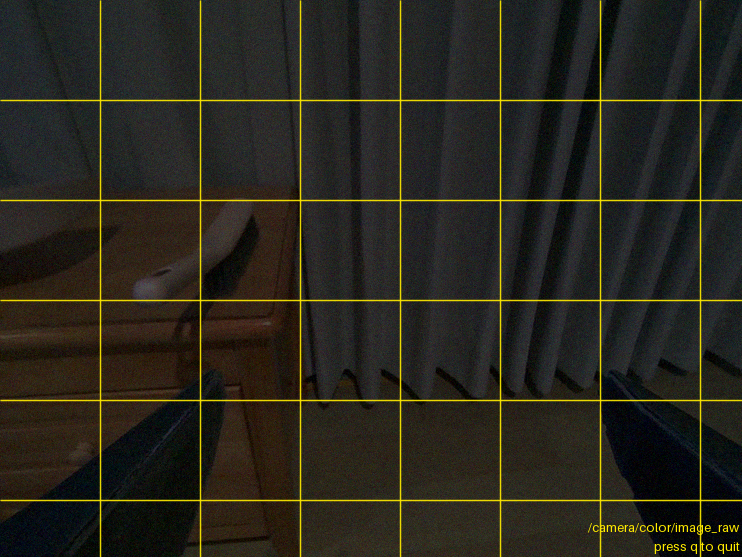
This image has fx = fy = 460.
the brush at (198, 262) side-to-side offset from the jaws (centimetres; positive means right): -17.1
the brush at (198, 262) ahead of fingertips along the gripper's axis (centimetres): 30.8
